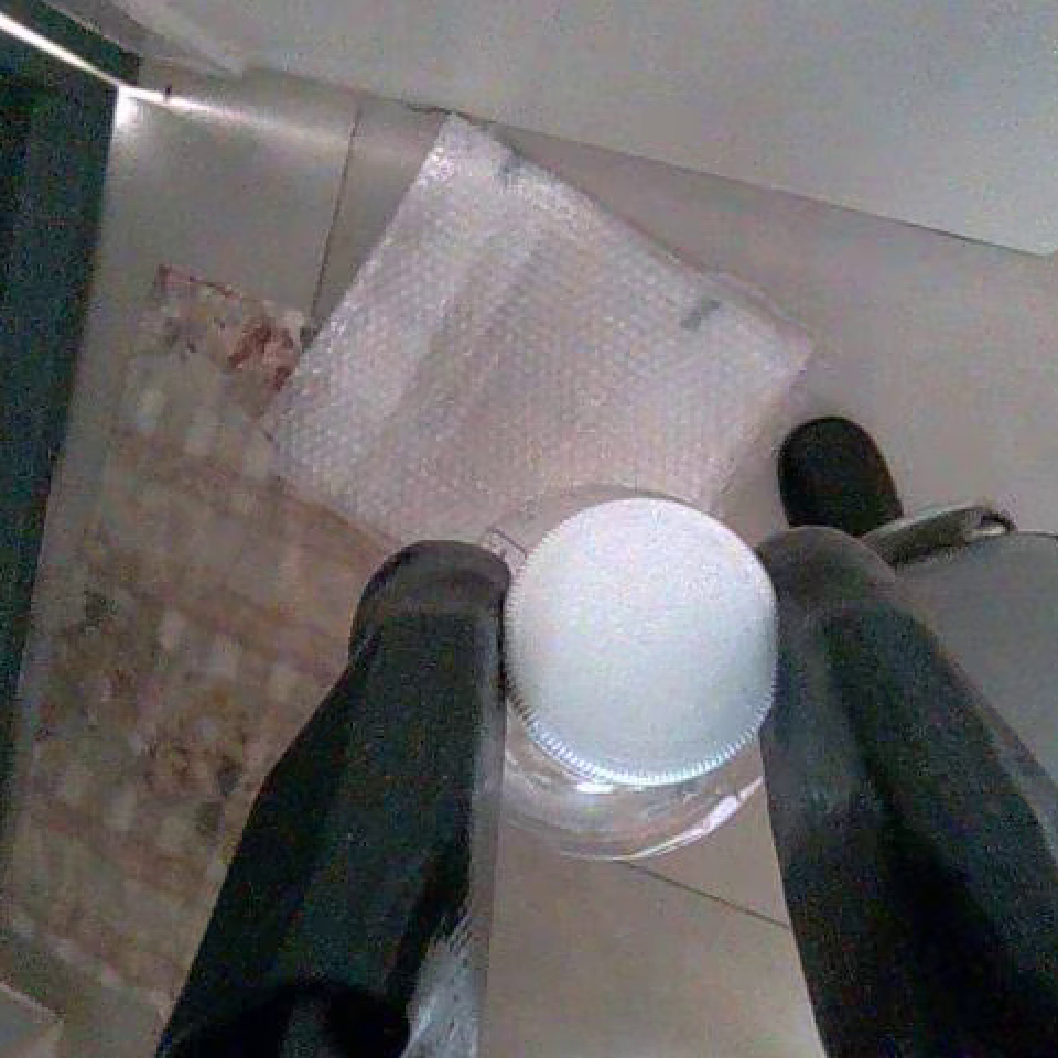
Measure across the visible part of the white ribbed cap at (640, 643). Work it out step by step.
Physical span ~ 2.8 cm
Endpoints: (640, 499), (640, 783)
Apparent span = 783 - 499 = 284 px
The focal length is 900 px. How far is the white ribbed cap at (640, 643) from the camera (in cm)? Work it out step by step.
Depth = focal length * physical span / apparent span = 900 * 2.8 / 284 = 8.9 cm
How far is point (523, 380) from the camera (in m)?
0.634
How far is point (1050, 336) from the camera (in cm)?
58.1
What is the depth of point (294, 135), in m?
0.671
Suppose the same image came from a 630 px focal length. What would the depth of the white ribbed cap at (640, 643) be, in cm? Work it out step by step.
Depth = focal length * physical span / apparent span = 630 * 2.8 / 284 = 6.2 cm
